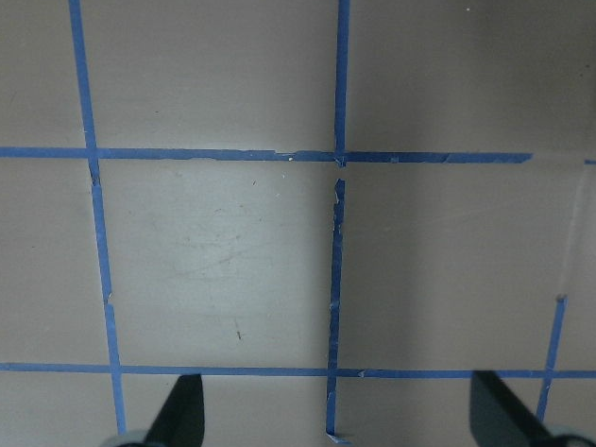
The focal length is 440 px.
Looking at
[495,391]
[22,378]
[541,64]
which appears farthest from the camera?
[22,378]

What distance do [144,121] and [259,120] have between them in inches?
4.24

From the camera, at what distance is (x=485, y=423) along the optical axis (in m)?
0.132

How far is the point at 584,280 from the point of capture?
0.453 m

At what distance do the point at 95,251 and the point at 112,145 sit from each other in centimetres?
11.2

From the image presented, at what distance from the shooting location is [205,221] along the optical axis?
439 millimetres

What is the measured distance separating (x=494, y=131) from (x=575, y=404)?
0.331 meters

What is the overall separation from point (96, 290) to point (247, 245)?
168mm

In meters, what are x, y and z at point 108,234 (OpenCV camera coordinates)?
(-0.192, 0.011, 0.444)

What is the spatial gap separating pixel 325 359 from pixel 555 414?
0.901 ft

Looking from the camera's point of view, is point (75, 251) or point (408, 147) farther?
point (75, 251)

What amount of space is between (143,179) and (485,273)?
35.9 centimetres

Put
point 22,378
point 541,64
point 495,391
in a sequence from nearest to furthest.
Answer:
point 495,391 < point 541,64 < point 22,378

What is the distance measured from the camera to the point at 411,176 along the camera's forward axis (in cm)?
42.6

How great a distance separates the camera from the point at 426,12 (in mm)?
386

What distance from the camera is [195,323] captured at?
470 mm

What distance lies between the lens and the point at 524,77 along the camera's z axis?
0.401 meters

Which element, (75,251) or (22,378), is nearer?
(75,251)

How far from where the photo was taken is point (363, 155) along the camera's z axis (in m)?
0.421

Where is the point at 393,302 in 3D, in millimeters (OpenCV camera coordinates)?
(101, 84, 462)

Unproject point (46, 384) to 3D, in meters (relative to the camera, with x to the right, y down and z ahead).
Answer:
(-0.283, 0.181, 0.492)

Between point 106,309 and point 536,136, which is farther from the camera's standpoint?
point 106,309

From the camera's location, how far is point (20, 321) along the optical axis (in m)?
0.471
